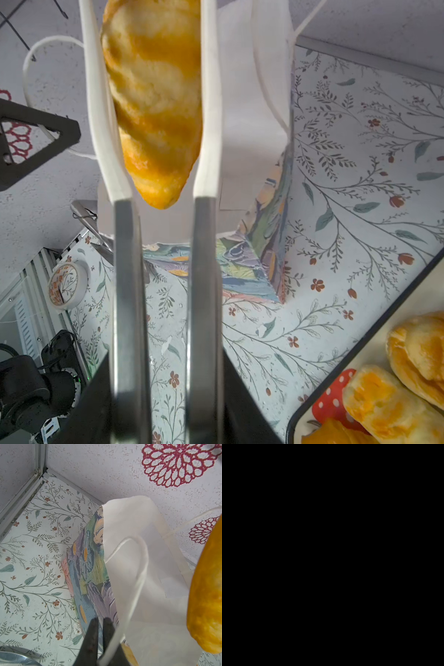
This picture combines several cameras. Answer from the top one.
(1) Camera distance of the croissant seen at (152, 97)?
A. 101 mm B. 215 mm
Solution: A
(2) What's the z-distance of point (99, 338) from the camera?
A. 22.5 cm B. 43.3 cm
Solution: B
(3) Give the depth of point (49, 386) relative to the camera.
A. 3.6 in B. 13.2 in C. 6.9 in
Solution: B
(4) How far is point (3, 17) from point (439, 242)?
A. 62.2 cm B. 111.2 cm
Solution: A
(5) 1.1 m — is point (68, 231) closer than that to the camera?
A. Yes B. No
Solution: A
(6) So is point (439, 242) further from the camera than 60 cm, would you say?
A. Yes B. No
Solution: B
